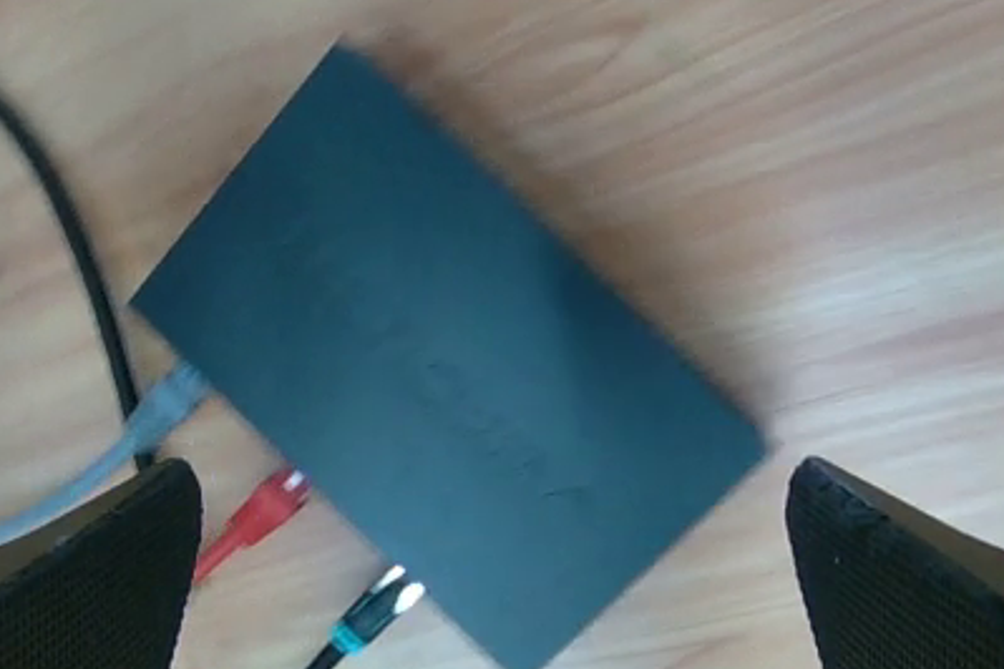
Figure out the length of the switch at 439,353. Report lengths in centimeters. Estimated 15.7 centimeters.
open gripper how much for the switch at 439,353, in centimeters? About 9.8 centimeters, judging by the image.
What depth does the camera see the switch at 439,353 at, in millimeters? Roughly 265 millimeters from the viewpoint.
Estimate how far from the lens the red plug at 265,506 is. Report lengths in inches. Its depth is about 11.4 inches.
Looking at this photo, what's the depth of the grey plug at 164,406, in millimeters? The camera is 293 millimeters from the grey plug at 164,406.
